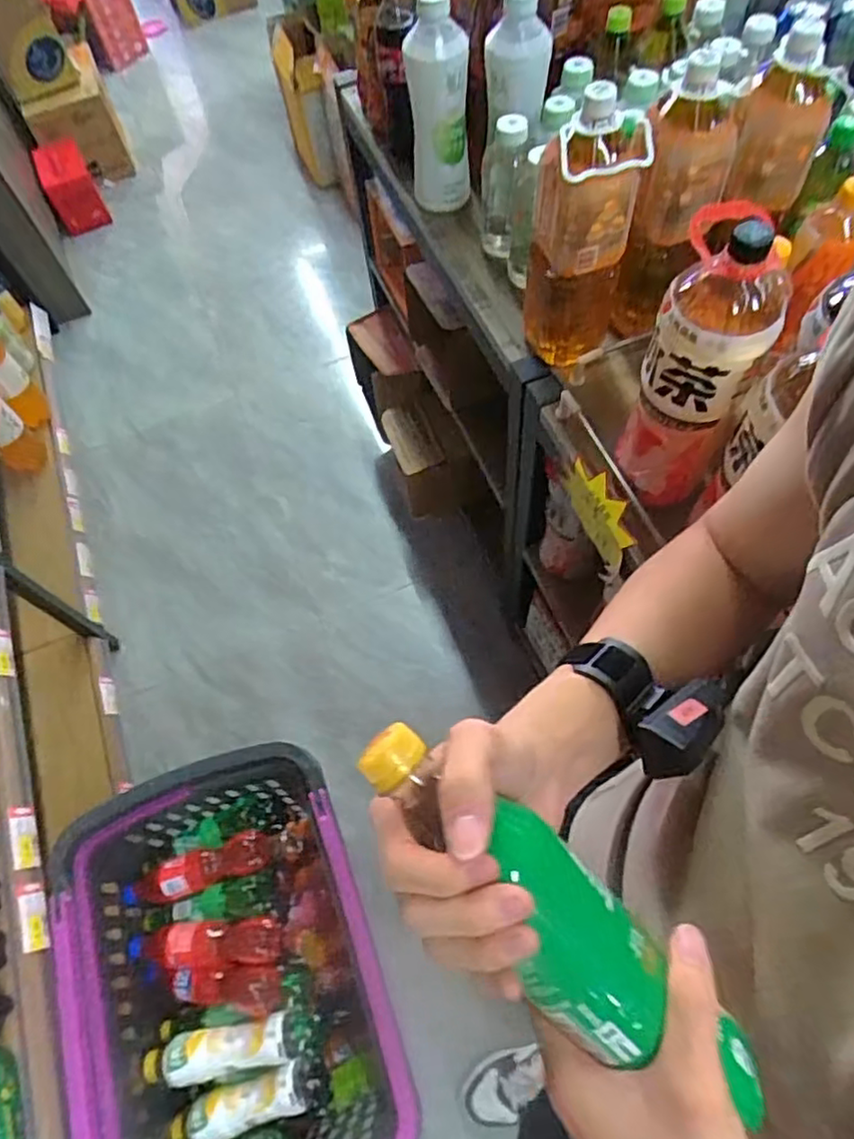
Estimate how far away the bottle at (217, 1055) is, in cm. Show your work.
Edge pixels: (141, 1066), (312, 1033)
True size ≈ 26.1 cm
Apparent size = sqrt((312 - 141)^2 + (1066 - 1033)^2) = 174 px
Focal length ≈ 670 px
Depth = focal length * true size / apparent size = 670 * 26.1 / 174 = 100.5 cm
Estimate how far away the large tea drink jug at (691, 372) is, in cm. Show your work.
Edge pixels: (758, 205), (647, 504)
True size ≈ 31.5 cm
Apparent size = sqrt((758 - 647)^2 + (504 - 205)^2) = 319 px
Depth = focal length * true size / apparent size = 670 * 31.5 / 319 = 66.2 cm
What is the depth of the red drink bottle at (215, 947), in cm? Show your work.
Edge pixels: (131, 951), (282, 940)
True size ≈ 24.2 cm
Apparent size = sqrt((282 - 131)^2 + (951 - 940)^2) = 151 px
Depth = focal length * true size / apparent size = 670 * 24.2 / 151 = 107.4 cm
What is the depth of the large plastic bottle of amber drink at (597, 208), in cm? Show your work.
Edge pixels: (616, 87), (542, 360)
True size ≈ 32.4 cm
Apparent size = sqrt((616 - 542)^2 + (360 - 87)^2) = 283 px
Depth = focal length * true size / apparent size = 670 * 32.4 / 283 = 76.7 cm
